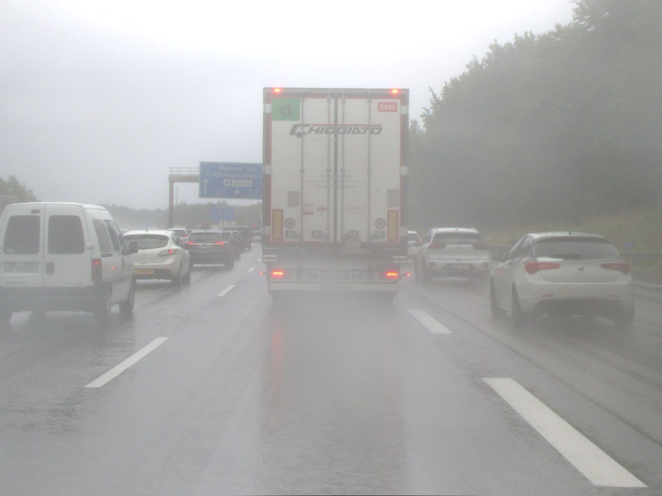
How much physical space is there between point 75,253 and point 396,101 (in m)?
6.75

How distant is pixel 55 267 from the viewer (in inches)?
835

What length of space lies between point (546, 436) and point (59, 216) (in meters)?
12.6

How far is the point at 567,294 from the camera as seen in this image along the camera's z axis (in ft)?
65.4

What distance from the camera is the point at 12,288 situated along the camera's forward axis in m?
21.2

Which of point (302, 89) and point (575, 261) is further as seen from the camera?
point (302, 89)

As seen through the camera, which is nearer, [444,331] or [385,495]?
[444,331]

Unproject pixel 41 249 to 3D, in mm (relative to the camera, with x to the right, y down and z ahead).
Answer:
(-4322, 27, 21217)

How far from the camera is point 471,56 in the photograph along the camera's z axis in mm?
24720

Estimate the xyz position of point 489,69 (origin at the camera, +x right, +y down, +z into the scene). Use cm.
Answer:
(277, -311, 2477)

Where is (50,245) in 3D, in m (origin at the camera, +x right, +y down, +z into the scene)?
(-4.17, -0.04, 21.17)

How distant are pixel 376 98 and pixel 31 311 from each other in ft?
23.7

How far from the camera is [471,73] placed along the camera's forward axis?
2483 cm

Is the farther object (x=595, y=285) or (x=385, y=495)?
(x=385, y=495)

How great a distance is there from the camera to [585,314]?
19815mm

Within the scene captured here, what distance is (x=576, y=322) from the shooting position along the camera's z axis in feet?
65.4

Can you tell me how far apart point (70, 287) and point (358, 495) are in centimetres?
682

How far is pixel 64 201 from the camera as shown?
69.7 ft

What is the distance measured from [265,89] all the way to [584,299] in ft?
25.7

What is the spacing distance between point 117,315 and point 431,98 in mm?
7097

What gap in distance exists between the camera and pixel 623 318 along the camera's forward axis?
1981cm
